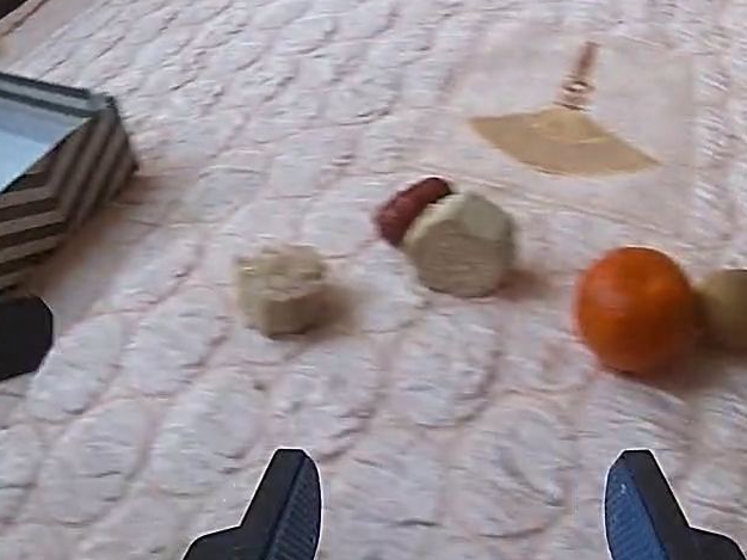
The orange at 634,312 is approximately 3.3 cm in width.
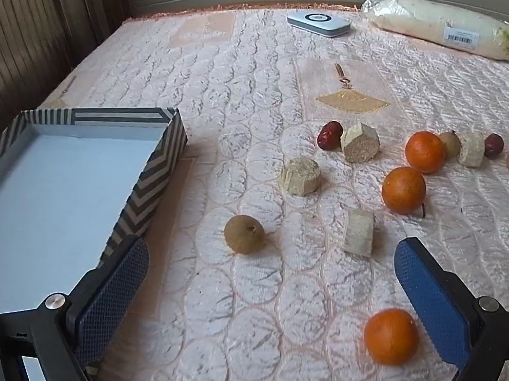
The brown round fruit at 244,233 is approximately 2.4 cm in width.
